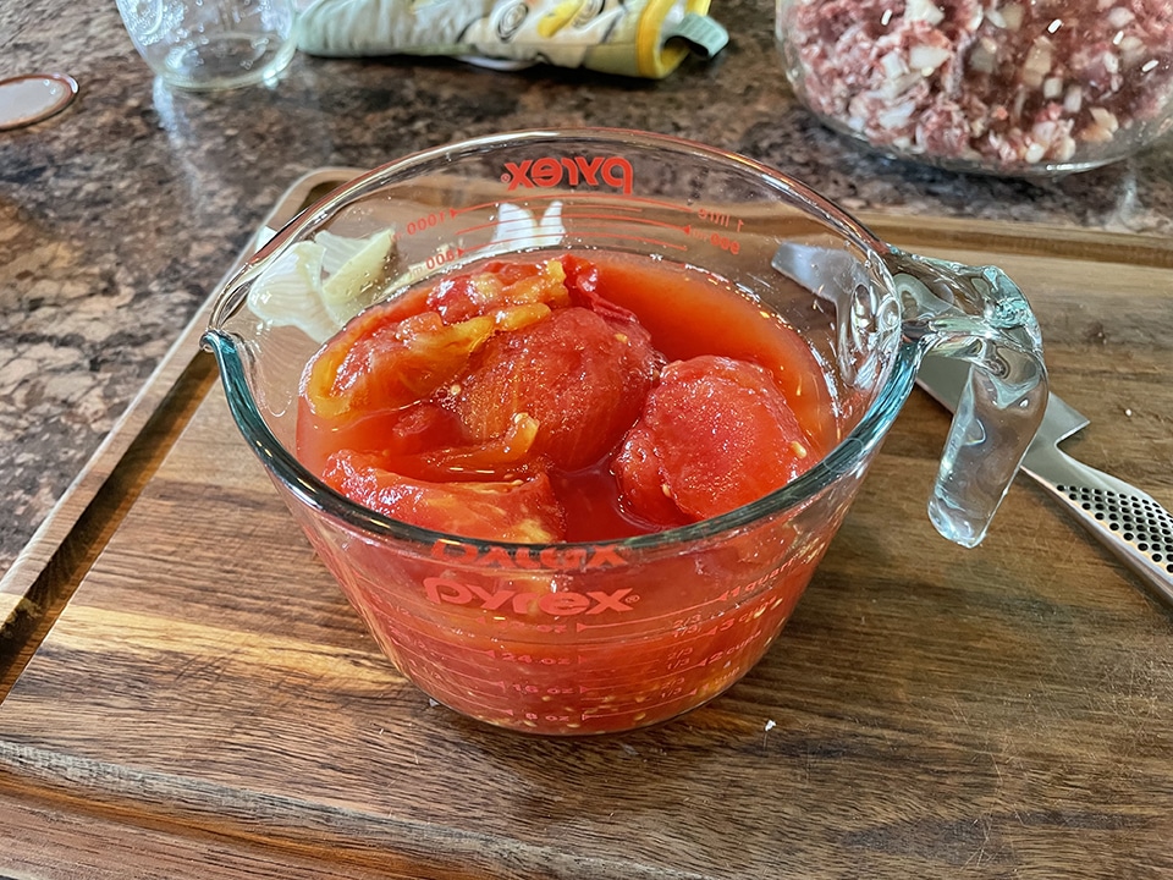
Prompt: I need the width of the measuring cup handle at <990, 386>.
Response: 2.9 cm

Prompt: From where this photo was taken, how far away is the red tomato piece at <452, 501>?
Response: 33.6 cm

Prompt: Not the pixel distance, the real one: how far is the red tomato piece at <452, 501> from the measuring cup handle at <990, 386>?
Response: 12.7 cm

